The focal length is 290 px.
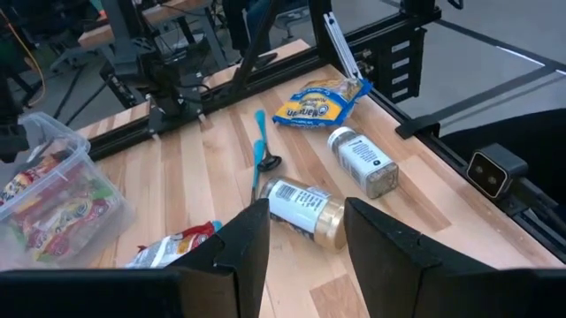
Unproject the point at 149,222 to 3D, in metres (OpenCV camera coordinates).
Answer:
(-0.214, 0.095, 0.450)

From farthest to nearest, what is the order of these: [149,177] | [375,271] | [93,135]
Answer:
[93,135] > [149,177] > [375,271]

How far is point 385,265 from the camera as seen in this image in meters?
0.07

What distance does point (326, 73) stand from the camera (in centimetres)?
62.4

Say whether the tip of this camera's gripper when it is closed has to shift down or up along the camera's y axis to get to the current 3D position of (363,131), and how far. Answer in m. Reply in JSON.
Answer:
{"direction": "up", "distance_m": 0.069}

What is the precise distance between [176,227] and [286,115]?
0.26 m

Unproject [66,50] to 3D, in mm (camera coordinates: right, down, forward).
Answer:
(-2864, -1460, 3722)

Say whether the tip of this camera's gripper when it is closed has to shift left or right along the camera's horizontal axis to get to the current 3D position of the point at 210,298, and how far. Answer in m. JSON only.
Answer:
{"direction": "left", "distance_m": 0.021}

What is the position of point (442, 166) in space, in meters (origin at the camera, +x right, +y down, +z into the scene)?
(0.210, 0.006, 0.379)

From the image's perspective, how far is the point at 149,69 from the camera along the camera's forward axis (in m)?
0.52

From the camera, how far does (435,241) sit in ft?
0.23

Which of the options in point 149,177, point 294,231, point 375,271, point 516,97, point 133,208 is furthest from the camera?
point 516,97

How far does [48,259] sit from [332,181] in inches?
15.68

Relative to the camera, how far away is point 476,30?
2.18 meters

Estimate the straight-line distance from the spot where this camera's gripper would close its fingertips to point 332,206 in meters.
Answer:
0.21

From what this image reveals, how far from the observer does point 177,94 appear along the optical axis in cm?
60.6

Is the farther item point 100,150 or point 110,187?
point 100,150

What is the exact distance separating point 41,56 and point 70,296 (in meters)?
4.97

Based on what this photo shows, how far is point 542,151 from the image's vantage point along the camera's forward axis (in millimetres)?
505

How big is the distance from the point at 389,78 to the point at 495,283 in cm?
74.3

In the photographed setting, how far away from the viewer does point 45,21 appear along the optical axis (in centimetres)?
345.8

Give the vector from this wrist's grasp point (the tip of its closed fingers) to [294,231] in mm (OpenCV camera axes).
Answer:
(3, 71, 260)

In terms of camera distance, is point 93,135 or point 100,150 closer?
point 100,150

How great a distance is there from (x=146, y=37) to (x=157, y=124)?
0.572 feet

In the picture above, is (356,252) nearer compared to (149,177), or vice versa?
(356,252)

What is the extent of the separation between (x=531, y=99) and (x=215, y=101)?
1.77 metres

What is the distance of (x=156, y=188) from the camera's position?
1.653ft
